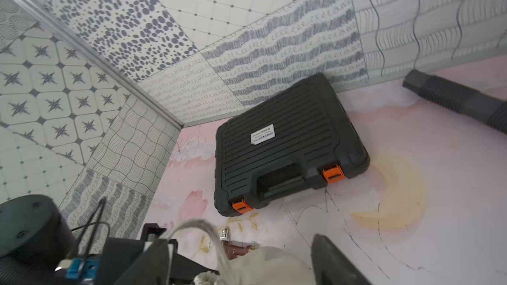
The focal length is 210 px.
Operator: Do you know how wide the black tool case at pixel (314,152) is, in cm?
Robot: 36
